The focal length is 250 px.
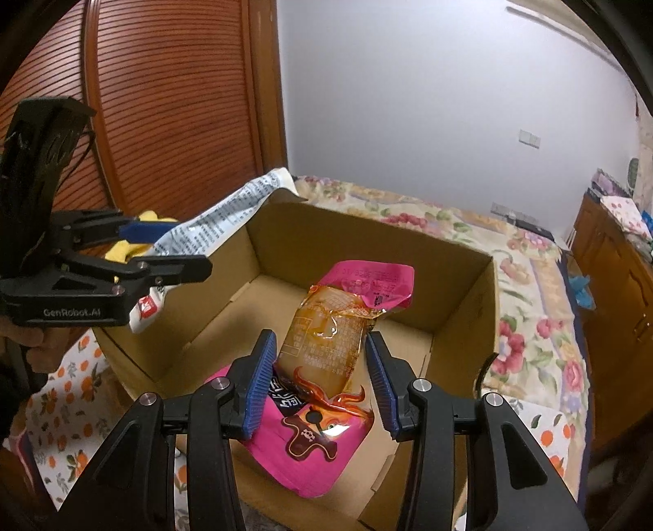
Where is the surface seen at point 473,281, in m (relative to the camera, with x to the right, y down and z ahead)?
(0.147, 0.010, 0.209)

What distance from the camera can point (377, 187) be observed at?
1.926 m

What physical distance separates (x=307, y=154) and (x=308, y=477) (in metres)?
2.230

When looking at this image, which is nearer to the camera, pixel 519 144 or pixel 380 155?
pixel 519 144

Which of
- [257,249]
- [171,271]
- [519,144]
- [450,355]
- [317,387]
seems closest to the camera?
[317,387]

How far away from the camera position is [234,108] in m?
0.860

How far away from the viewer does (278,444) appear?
0.257ft

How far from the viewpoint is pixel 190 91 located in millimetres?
644

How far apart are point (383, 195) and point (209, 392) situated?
1235mm

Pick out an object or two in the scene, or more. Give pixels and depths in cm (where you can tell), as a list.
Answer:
- pink snack packet (326,346): 10.0 cm
- box (460,293): 22.3 cm
- floral cover (539,327)

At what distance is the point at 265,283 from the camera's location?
0.352m

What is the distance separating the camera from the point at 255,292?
1.113 ft

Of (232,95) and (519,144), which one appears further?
(519,144)

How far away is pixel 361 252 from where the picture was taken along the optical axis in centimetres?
26.0

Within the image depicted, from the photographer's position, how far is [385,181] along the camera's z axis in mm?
1862

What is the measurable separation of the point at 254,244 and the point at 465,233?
36.61 inches

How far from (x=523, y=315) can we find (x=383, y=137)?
155.8cm

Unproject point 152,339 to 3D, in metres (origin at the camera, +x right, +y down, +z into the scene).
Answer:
(-0.182, 0.075, 0.224)
